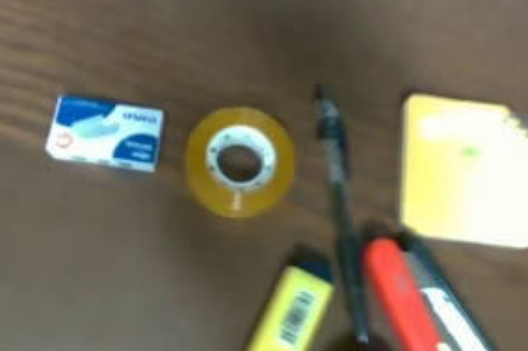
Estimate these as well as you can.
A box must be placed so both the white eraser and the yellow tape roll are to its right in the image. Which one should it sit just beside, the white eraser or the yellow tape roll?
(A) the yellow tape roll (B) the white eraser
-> (B) the white eraser
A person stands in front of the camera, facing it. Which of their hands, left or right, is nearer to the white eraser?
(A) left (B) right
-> (B) right
